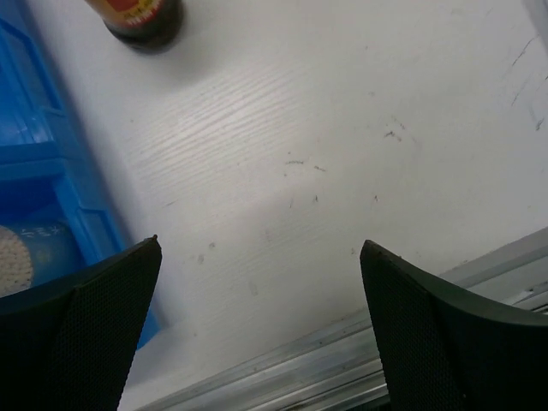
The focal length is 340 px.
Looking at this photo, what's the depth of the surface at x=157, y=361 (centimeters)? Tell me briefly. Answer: 30.1 centimeters or so.
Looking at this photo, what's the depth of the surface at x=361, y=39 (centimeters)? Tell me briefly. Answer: 28.5 centimeters or so.
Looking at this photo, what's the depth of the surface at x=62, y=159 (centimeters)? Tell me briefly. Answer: 24.3 centimeters or so.
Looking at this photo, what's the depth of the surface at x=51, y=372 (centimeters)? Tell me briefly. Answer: 7.8 centimeters or so.
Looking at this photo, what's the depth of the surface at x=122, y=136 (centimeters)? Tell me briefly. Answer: 29.6 centimeters or so.
